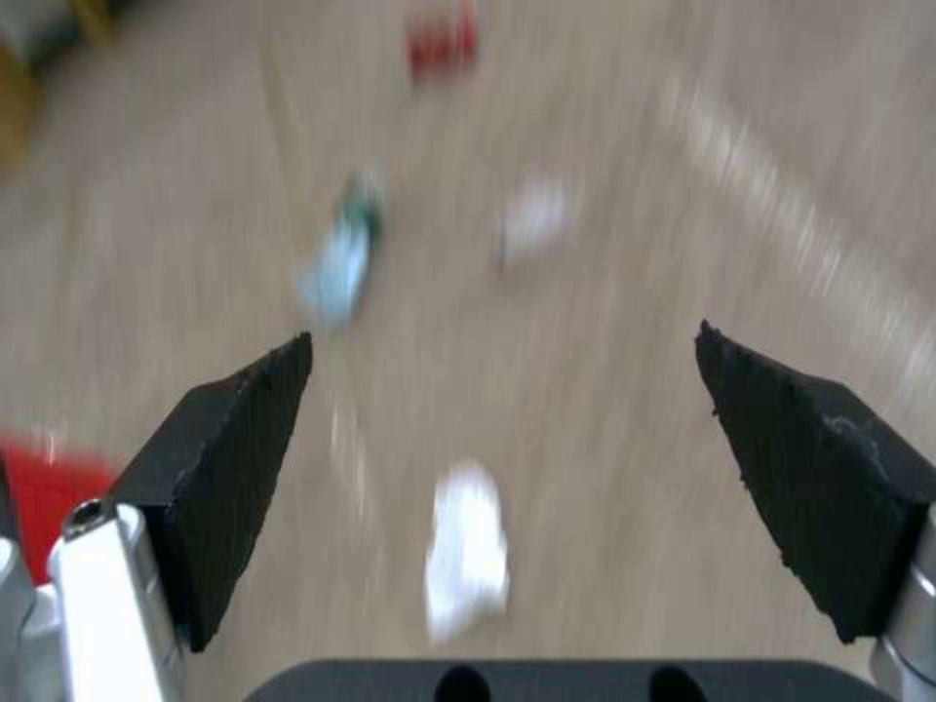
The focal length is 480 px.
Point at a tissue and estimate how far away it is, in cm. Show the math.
Position in the image: (468, 551)
Edge pixels: (426, 553), (507, 551)
Apparent size = √((507 − 426)² + (553 − 551)²) = 81 px
Physical size ≈ 8.5 cm
Distance from the camera = focal length × physical size ÷ apparent size = 480 × 8.5 ÷ 81 = 50.4 cm
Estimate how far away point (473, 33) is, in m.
0.778
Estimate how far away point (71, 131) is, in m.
1.170
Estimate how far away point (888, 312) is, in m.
0.430
